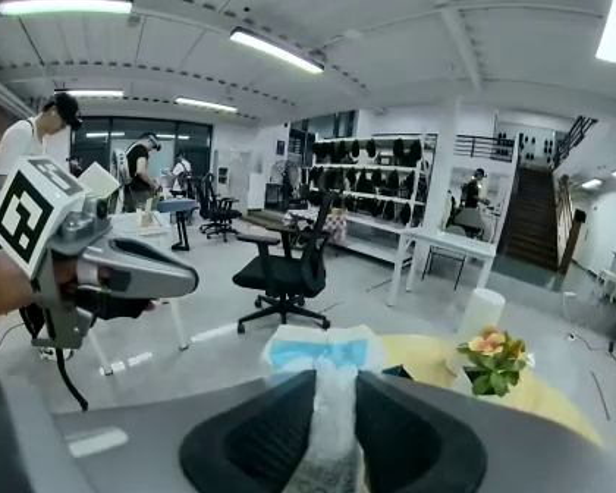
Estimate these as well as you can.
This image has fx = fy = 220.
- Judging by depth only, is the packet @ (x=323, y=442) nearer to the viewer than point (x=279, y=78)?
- Yes
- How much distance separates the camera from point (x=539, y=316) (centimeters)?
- 167.4 cm.
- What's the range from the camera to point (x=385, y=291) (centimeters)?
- It's 234.3 cm away.
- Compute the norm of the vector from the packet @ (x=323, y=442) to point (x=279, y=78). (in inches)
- About 178.0 in, straight-line.
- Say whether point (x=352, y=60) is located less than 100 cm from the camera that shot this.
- No
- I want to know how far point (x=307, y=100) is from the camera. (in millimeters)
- Somewhere near 4291 mm.
